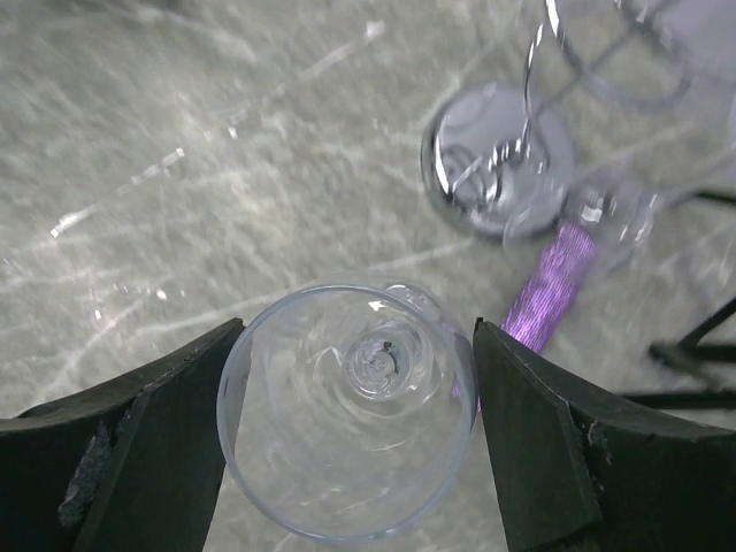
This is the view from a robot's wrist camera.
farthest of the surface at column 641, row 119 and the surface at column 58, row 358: the surface at column 641, row 119
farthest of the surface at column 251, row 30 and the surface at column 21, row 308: the surface at column 251, row 30
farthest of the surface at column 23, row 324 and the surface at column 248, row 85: the surface at column 248, row 85
